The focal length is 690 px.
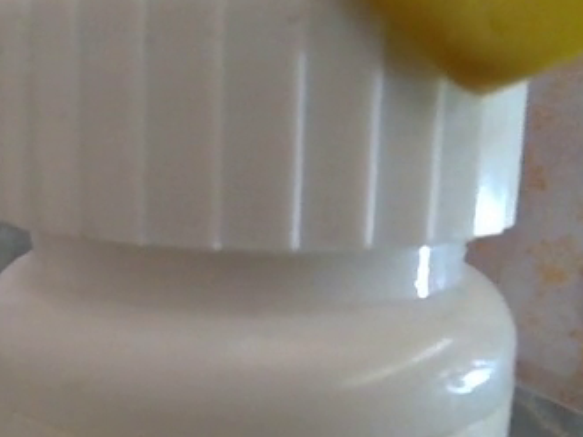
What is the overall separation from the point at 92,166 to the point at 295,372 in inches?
0.83

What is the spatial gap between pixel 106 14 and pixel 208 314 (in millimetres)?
23

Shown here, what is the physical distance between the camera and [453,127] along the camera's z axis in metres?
0.052

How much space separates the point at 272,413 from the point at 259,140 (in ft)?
0.062

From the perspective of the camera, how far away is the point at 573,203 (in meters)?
0.662

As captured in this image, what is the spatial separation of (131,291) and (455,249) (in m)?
0.027

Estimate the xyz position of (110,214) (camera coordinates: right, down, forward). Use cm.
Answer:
(-1.3, 0.0, 5.1)

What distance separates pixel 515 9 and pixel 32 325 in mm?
41

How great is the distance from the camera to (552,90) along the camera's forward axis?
642 mm

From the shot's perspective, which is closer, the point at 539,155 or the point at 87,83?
the point at 87,83

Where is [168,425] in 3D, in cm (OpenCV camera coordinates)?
(-0.9, 1.5, 4.8)

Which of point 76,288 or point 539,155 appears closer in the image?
point 76,288

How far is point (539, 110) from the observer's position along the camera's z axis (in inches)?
25.54

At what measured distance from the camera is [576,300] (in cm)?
68.5

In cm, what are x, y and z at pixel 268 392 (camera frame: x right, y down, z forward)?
(-0.2, 1.2, 4.8)

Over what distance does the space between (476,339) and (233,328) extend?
2.0cm

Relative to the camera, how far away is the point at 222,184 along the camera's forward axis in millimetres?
48

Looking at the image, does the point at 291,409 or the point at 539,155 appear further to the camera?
the point at 539,155

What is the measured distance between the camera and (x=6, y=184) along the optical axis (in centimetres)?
5.6

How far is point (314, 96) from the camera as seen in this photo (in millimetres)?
48

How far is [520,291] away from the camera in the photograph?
27.41 inches
